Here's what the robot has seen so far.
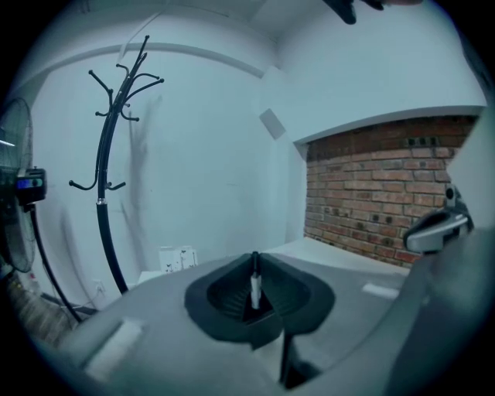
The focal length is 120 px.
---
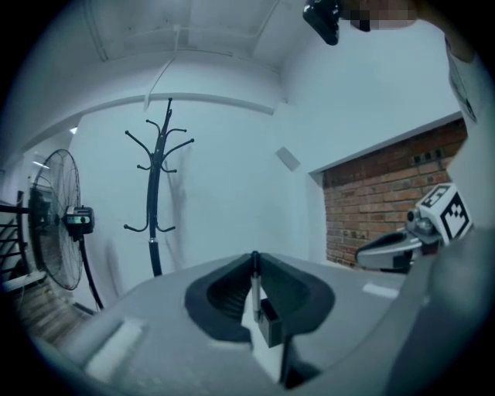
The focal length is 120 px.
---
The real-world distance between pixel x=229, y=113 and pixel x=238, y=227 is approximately 974mm.
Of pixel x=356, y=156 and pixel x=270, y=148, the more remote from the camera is pixel x=270, y=148.
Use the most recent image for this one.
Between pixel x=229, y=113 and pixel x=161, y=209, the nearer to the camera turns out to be pixel x=161, y=209.
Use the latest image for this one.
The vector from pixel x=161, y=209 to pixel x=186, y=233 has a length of 232mm.
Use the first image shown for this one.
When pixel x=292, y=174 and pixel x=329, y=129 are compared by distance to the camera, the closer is pixel x=329, y=129.
